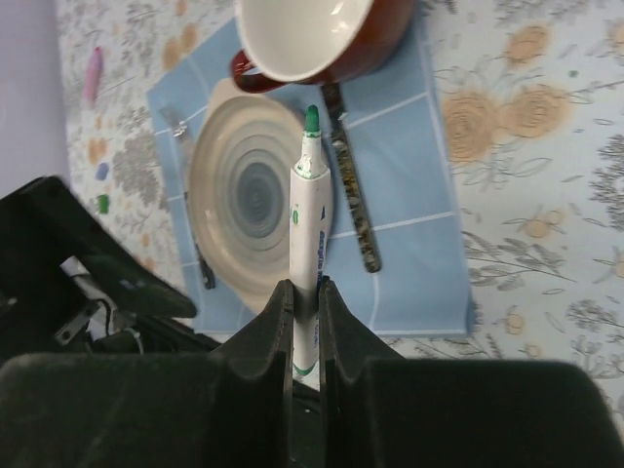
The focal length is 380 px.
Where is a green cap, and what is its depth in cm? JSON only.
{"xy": [102, 203], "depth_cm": 63.2}
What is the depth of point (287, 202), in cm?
34.1
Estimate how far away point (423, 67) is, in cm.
25.6
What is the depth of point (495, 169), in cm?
23.7
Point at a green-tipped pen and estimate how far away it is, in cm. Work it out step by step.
Position in the image: (311, 210)
Edges: (290, 241), (326, 241)
Span in pixels = 326 - 290 = 36 px
Actual span: about 1.2 cm
Distance from the camera = focal length * actual span / span in pixels = 380 * 1.2 / 36 = 12.7 cm
